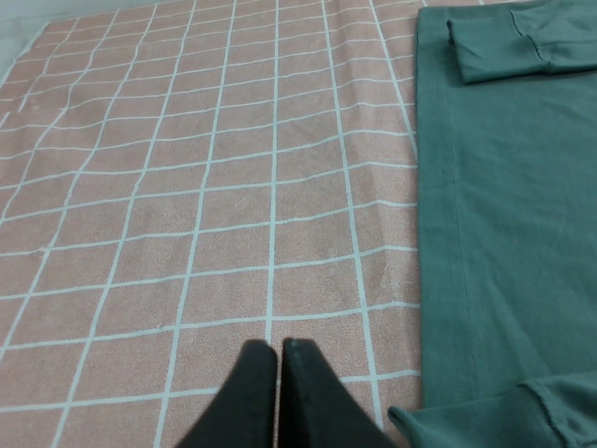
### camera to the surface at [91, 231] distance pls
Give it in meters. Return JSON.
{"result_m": 0.383}

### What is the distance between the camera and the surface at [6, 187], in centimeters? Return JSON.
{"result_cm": 44.0}

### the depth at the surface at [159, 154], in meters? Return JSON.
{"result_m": 0.446}

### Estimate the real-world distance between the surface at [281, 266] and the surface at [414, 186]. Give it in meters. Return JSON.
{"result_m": 0.099}

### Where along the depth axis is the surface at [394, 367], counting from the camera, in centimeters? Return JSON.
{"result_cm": 27.1}

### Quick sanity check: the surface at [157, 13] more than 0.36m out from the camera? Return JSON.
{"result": true}

